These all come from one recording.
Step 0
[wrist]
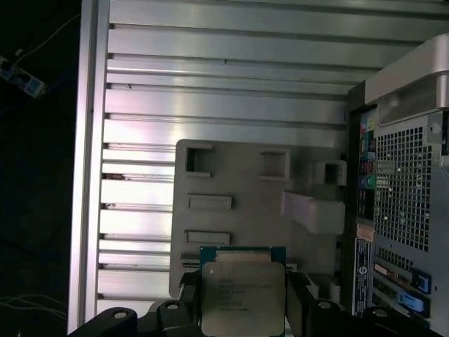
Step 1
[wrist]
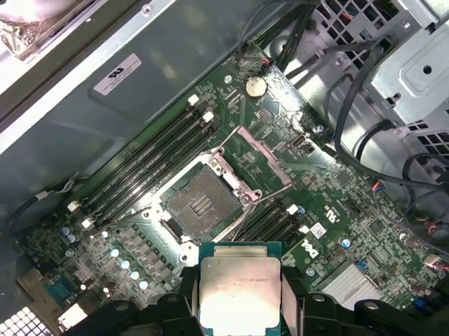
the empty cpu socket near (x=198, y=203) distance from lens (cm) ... 26.9
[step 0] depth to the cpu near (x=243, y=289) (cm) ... 14.1
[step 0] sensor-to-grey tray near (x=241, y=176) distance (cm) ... 37.7
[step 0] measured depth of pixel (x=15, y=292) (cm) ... 117.1
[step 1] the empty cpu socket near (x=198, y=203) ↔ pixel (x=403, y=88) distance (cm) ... 19.1
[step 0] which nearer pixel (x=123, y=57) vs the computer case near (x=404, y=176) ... computer case near (x=404, y=176)
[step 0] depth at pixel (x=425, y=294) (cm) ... 24.1
